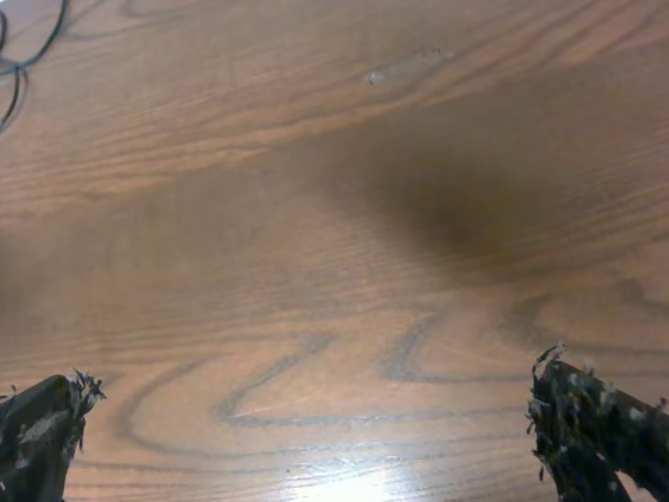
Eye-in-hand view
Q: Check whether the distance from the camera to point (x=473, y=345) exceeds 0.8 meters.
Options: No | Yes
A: No
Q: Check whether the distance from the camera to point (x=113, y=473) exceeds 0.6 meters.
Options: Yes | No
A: No
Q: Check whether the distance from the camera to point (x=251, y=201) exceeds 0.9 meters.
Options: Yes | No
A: No
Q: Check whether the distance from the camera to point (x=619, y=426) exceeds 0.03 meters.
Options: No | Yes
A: Yes
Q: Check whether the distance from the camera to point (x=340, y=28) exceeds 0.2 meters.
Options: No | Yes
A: Yes
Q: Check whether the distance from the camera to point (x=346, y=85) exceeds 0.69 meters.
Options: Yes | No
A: No
